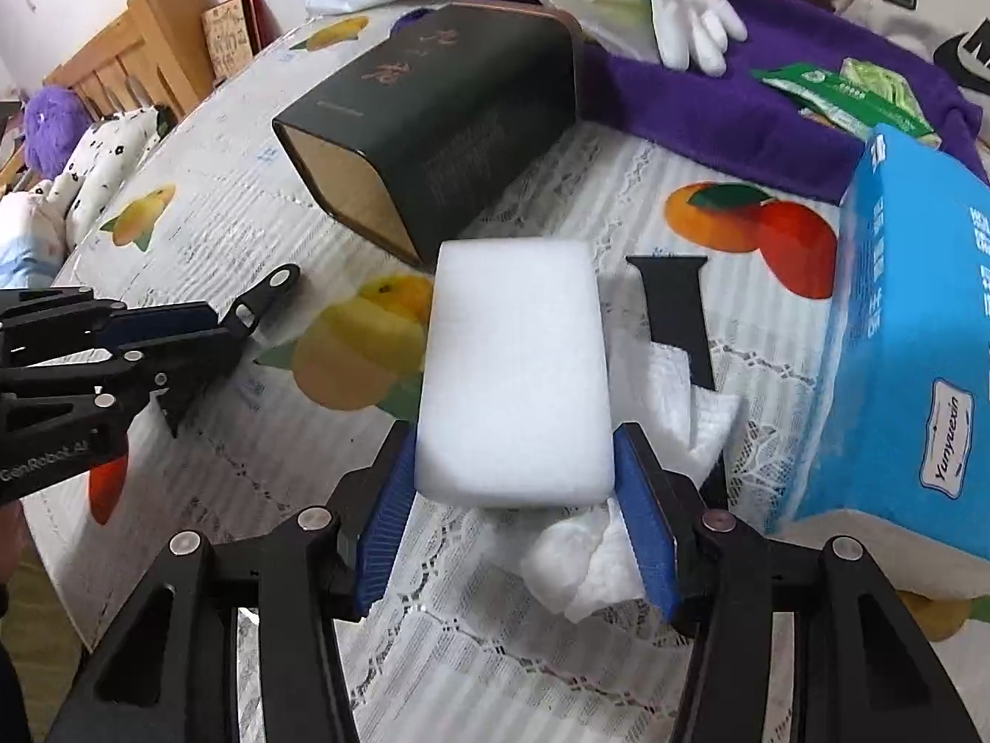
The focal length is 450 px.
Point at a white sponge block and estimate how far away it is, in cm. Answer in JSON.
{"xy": [513, 422], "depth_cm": 11.3}
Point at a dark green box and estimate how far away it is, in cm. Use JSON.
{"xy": [419, 134], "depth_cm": 13.7}
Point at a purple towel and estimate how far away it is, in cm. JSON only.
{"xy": [733, 123], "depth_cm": 17.0}
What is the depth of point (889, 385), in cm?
7.8
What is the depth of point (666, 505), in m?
0.080
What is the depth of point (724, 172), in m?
0.189
